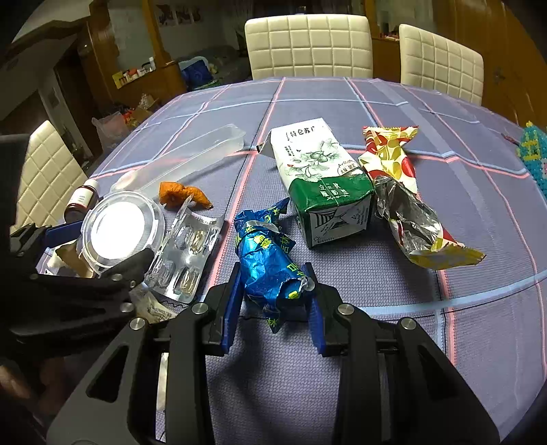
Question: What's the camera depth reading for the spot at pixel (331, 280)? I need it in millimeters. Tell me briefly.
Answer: Around 122 millimetres.

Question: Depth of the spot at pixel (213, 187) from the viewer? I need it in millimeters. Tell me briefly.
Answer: It's roughly 194 millimetres from the lens.

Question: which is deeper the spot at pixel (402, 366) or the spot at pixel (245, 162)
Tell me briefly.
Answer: That's the spot at pixel (245, 162).

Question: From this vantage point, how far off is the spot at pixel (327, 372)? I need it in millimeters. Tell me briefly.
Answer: Maybe 88 millimetres.

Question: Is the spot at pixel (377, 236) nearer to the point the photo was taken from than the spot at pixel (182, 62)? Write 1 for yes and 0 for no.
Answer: 1

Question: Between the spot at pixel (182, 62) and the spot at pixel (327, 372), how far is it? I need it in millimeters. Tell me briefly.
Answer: They're about 3005 millimetres apart.

